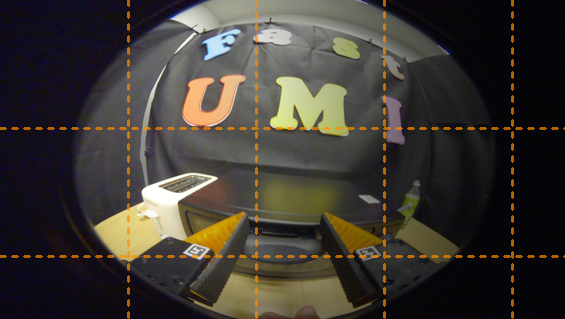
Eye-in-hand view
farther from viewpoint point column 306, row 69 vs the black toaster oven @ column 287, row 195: point column 306, row 69
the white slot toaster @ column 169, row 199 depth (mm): 171
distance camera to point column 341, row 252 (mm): 73
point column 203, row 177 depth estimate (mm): 353
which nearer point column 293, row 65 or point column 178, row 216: point column 178, row 216
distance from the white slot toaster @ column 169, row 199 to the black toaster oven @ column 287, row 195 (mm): 207
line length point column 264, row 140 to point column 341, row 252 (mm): 519
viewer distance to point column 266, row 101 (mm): 548
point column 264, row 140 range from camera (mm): 547
